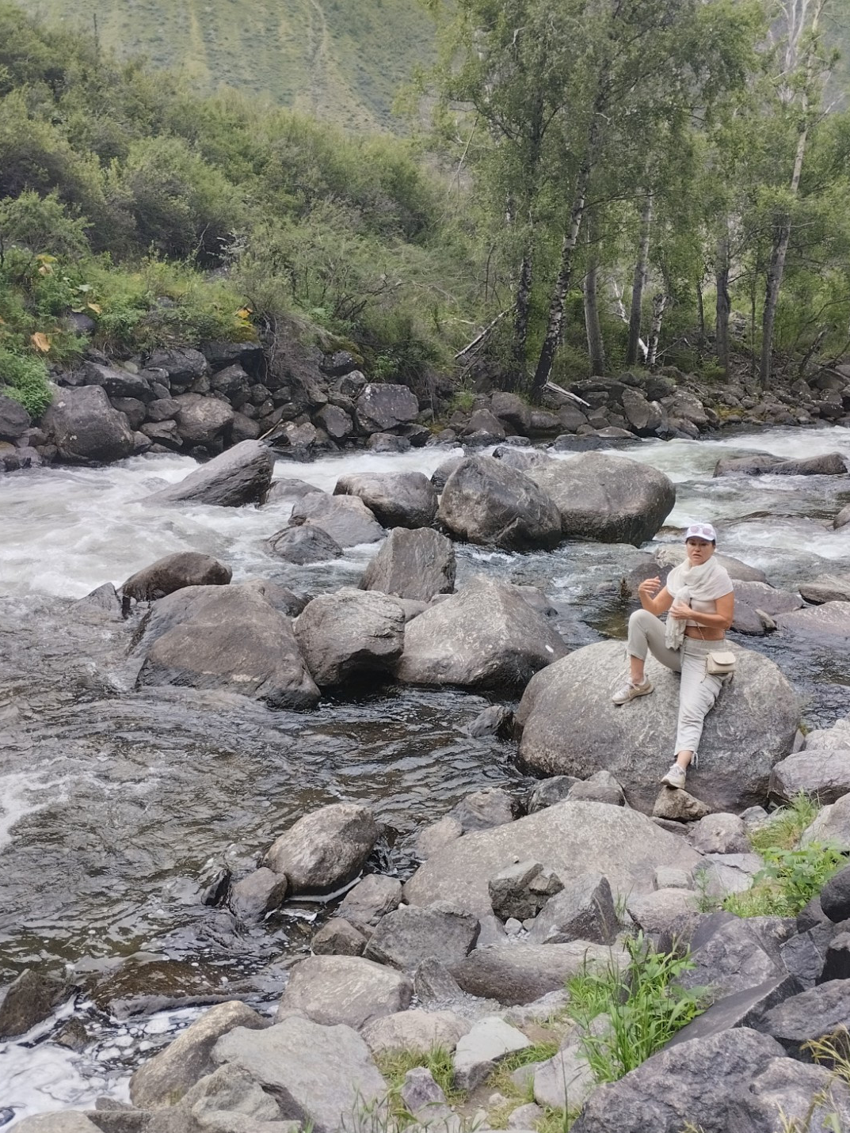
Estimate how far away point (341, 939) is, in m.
6.180
